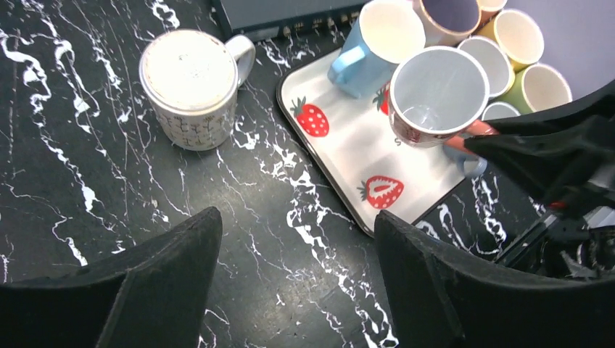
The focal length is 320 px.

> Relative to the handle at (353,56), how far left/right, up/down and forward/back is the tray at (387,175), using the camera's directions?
Right by 6.3 cm; down by 13.0 cm; forward by 9.4 cm.
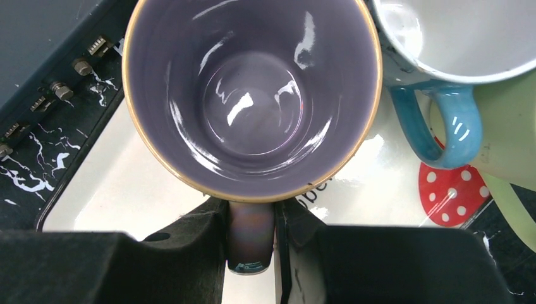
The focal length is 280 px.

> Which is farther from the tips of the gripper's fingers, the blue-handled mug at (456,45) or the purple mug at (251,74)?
The blue-handled mug.
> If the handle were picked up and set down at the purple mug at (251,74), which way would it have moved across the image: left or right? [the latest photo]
Left.
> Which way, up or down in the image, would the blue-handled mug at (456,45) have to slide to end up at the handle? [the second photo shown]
Down.
